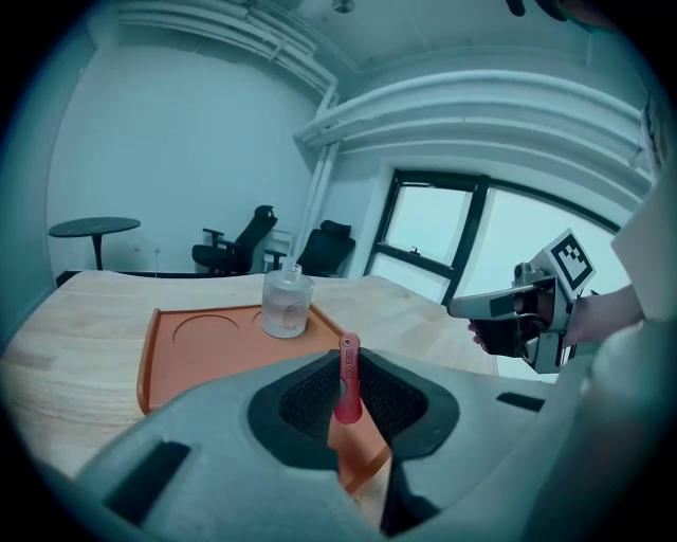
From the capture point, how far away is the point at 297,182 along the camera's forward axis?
192.1 cm

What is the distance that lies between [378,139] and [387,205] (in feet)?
2.449

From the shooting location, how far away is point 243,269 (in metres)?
1.504

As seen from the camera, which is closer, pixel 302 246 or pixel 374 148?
pixel 374 148

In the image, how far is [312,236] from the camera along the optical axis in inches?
65.62

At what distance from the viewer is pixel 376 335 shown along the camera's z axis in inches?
14.99

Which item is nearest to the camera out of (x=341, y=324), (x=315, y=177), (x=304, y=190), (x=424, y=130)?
(x=341, y=324)

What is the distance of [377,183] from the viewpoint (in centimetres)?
146.9

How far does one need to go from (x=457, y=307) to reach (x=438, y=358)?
0.287 metres

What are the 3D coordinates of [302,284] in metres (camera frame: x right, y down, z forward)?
(-0.052, 0.017, 0.199)

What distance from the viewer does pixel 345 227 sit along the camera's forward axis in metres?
1.648

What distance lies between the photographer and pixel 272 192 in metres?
1.764

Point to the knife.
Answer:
[348, 376]

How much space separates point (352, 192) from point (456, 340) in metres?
1.673

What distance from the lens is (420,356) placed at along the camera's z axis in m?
0.336

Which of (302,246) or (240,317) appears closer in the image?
(240,317)

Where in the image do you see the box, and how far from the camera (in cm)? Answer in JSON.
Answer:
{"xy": [206, 350], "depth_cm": 13.0}

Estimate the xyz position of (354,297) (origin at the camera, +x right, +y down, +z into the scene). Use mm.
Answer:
(43, 99, 577)

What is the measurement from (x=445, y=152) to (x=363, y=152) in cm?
92.0
